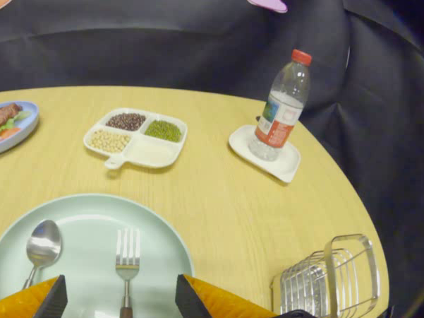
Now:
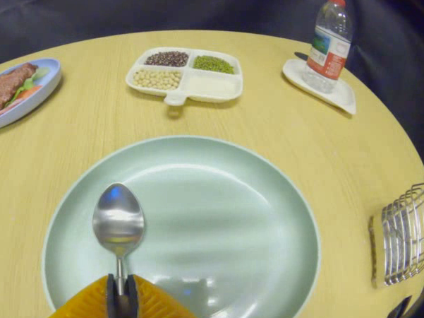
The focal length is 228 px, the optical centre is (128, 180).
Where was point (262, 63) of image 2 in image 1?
[213, 130]
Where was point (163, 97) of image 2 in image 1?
[106, 159]
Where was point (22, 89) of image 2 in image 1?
[4, 128]
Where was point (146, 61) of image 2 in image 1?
[108, 122]
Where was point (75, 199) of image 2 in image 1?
[21, 228]
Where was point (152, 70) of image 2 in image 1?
[108, 131]
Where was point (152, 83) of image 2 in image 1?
[103, 145]
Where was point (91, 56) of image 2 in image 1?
[69, 106]
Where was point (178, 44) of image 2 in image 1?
[144, 105]
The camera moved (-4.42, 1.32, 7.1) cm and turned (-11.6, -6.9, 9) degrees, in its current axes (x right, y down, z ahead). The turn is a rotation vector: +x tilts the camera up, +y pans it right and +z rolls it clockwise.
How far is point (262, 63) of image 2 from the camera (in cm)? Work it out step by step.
Same point in image 1: (213, 130)
Lens distortion: too large to triangulate
Estimated depth: about 31.9 cm
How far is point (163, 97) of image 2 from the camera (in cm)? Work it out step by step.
Same point in image 1: (106, 159)
Lens distortion: too large to triangulate
Estimated depth: about 28.1 cm
